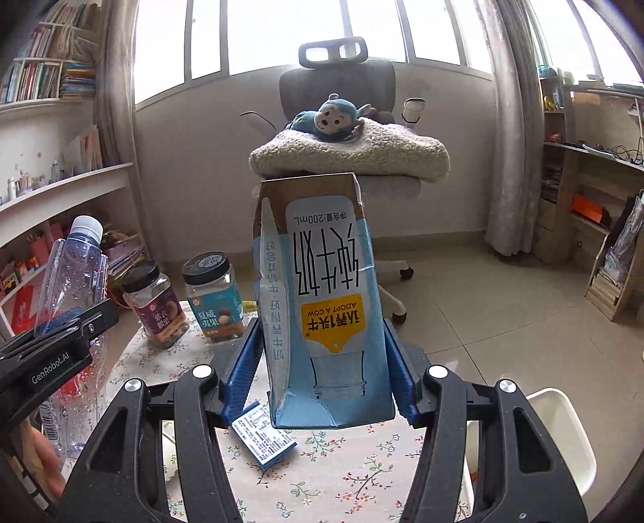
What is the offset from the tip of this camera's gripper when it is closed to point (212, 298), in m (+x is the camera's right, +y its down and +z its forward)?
(-0.195, 0.027, 0.278)

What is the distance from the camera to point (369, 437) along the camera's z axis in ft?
0.847

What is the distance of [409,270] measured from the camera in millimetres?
1076

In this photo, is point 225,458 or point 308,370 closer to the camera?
point 308,370

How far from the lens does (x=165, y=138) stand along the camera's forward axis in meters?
1.018

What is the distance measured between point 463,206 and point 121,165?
1878 mm

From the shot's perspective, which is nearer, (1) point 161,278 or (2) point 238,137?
(1) point 161,278

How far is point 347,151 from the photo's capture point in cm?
56.7

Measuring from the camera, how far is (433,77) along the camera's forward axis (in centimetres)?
95.7

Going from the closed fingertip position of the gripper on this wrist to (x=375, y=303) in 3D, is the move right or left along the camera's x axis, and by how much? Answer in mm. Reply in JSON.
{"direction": "right", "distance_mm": 21}

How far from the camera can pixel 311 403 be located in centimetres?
9.0

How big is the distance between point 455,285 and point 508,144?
30.70 inches

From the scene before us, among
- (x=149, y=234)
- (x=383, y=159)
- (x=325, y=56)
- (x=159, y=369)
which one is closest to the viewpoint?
(x=159, y=369)

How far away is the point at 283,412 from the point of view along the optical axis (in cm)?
8.8

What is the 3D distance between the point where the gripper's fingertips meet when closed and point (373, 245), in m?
1.250

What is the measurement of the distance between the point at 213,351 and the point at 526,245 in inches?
60.89

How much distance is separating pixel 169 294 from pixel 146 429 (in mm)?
469

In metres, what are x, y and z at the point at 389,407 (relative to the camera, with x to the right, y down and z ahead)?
(0.027, 0.058, 0.085)

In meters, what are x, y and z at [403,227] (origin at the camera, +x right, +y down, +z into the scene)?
(0.448, -0.197, 1.319)

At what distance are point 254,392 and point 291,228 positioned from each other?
33.0 centimetres

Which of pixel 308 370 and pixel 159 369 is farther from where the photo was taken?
pixel 159 369

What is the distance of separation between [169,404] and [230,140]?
50.31 inches

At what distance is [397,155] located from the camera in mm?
543

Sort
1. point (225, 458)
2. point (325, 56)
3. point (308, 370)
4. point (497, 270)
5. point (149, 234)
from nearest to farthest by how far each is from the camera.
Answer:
point (308, 370) → point (225, 458) → point (325, 56) → point (497, 270) → point (149, 234)

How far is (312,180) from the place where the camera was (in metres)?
0.120

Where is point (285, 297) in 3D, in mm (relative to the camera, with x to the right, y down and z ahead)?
(-16, 15, 107)

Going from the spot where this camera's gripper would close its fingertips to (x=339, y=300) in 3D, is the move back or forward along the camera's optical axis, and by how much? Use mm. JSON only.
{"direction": "back", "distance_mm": 25}
